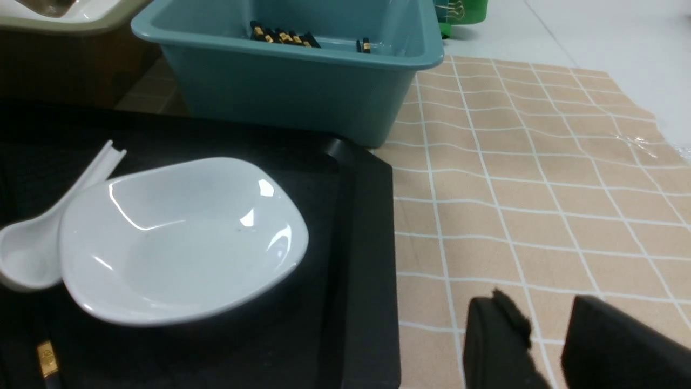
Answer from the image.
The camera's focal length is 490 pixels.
For the spot at pixel (56,182) and the spot at pixel (436,313), how much farther from the camera is the first? A rough figure will do. Reply in plain English.
Answer:
I'd say 2 inches.
For the spot at pixel (655,52) and the plate seen at (178,237), how much farther from the camera is the first? A rough figure will do. Reply in plain English.
Answer:
I'd say 15 inches.
For the spot at pixel (474,75) and the spot at pixel (56,60), how much farther from the camera is the first? A rough figure will do. Reply in plain English.
Answer:
I'd say 9 inches.
For the spot at pixel (238,189) and the spot at pixel (344,304), how much farther from the camera is the first? A rough figure will do. Reply in plain English.
Answer:
I'd say 3 inches.
Between the plate seen at (178,237) and the spot at pixel (436,313), what's the distance? A rough figure will do. Reply in plain English.
Answer:
6 inches
Using depth, how far is the spot at pixel (344,304) from the spot at pixel (56,182)? A rough figure will do. Reply in plain English.
Answer:
I'd say 9 inches.
